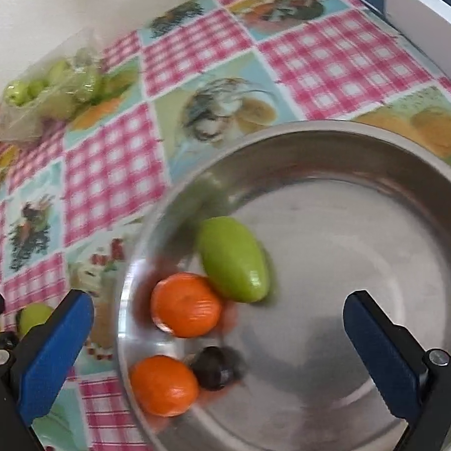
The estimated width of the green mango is 0.036 meters.
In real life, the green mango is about 0.058 meters long.
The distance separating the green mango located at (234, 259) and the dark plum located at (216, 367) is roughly 0.065 meters.
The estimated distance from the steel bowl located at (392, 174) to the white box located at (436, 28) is 0.148 meters.
